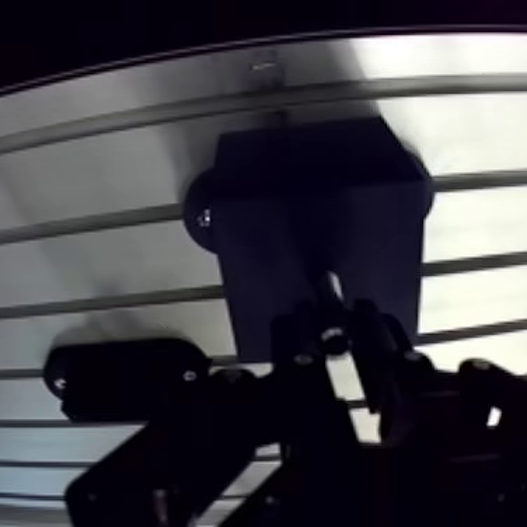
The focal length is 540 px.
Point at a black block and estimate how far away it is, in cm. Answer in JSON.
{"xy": [278, 196], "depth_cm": 17.8}
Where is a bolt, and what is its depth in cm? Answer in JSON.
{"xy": [330, 297], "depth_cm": 18.4}
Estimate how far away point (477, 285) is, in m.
0.28
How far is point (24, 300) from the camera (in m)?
0.29
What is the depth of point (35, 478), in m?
0.40
